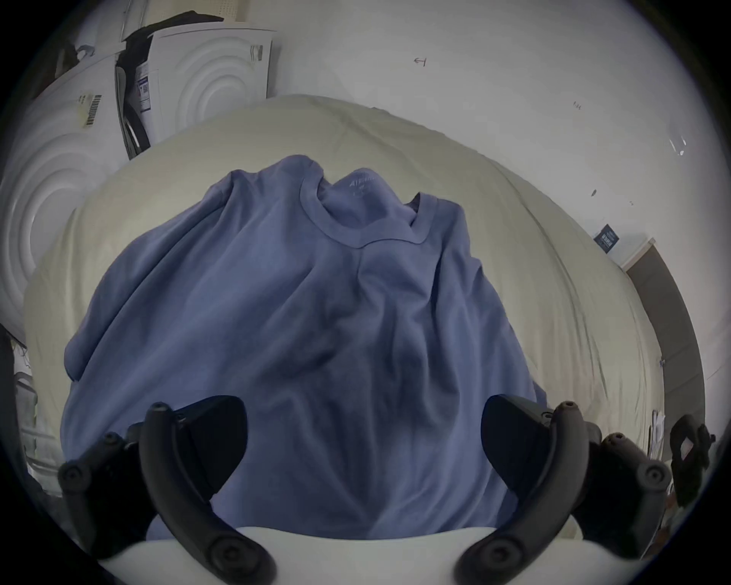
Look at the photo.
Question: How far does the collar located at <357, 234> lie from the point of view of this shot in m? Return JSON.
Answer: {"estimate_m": 0.144}

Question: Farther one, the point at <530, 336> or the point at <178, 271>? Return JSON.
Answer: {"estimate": "point at <530, 336>"}

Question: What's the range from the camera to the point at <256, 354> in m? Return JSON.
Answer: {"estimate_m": 0.101}

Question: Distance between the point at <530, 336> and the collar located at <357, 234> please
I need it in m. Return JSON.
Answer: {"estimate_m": 0.165}

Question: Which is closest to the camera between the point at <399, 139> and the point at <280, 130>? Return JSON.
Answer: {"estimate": "point at <280, 130>"}

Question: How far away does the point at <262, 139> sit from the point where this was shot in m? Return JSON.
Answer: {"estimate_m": 0.218}

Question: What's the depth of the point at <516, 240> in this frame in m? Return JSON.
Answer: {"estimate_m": 0.217}

